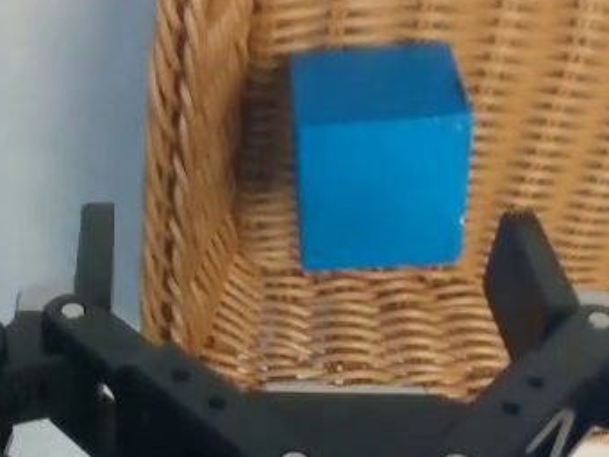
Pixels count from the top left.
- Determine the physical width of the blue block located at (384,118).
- 49 millimeters
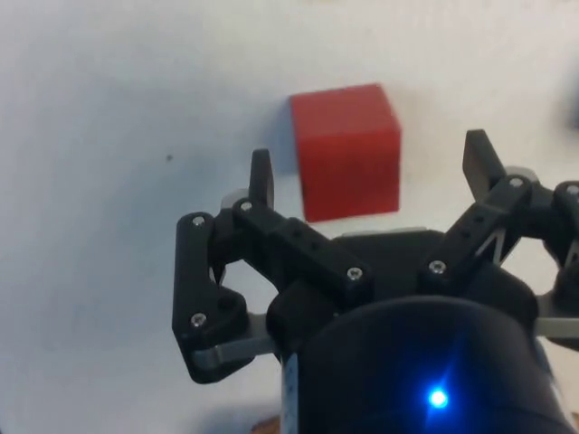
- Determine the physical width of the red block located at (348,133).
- 45 millimeters
